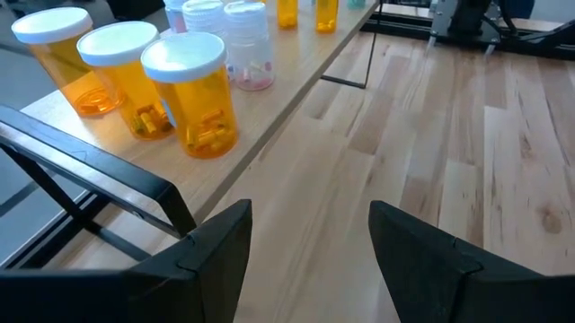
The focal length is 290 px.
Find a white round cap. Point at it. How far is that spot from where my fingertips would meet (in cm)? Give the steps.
Where the fingertips would meet: at (316, 214), depth ≈ 11.0 cm
White round cap: at (112, 45), depth ≈ 16.2 cm
Forward = object depth - fingertip depth = 16.2 - 11.0 = 5.2 cm
Right of the fingertips ≈ -10.9 cm
Down from the fingertips ≈ -8.6 cm
Distance = √(forward² + right² + down²) = √(5.2² + (-10.9)² + (-8.6)²) = 14.8 cm
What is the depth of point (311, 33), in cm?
31.9
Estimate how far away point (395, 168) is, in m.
0.374
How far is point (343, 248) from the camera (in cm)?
30.3
